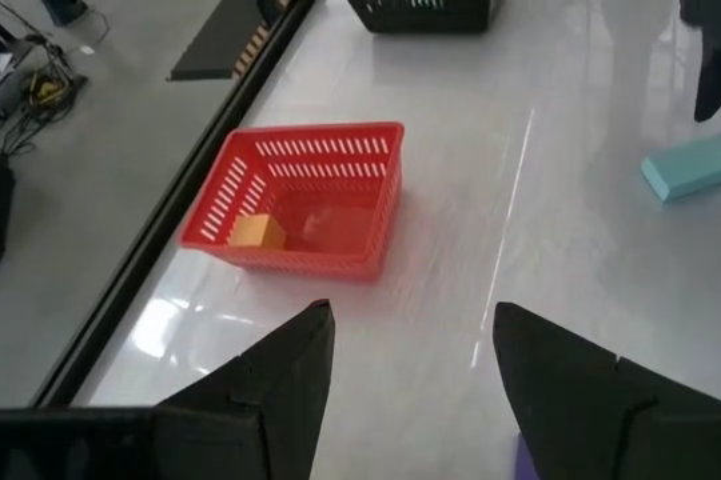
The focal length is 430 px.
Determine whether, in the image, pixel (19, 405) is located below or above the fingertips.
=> Below
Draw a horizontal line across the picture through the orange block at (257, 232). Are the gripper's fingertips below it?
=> Yes
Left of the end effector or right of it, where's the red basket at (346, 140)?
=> Left
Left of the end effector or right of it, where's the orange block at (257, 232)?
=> Left
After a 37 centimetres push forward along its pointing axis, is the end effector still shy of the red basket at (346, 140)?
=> No
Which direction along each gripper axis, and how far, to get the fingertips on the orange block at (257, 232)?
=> Left: 10.1 centimetres; down: 4.8 centimetres; forward: 21.3 centimetres
